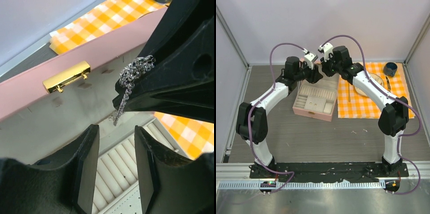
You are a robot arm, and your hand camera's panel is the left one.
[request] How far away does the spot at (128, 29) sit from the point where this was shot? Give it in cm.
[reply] In camera coordinates, the spot at (128, 29) has a depth of 14.2 cm.
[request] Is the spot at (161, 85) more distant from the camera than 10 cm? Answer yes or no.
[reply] No
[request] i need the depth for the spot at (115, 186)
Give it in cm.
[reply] The range from the camera to the spot at (115, 186) is 25.5 cm.
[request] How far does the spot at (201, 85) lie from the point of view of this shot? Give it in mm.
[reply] The spot at (201, 85) appears at a camera distance of 85 mm.
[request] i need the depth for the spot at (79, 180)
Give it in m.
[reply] The range from the camera to the spot at (79, 180) is 0.072 m.
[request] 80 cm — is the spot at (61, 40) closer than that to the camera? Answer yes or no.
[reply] Yes
